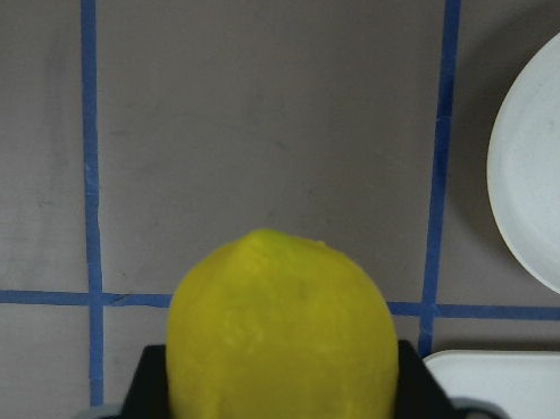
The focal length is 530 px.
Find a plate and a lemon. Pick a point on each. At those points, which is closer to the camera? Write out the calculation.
Plate: at (543, 147), depth ≈ 35.2 cm
Lemon: at (283, 342), depth ≈ 11.3 cm
Comparison: 11.3 < 35.2
Answer: lemon
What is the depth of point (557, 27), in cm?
34.3
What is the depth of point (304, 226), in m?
0.368
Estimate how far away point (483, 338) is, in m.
0.380
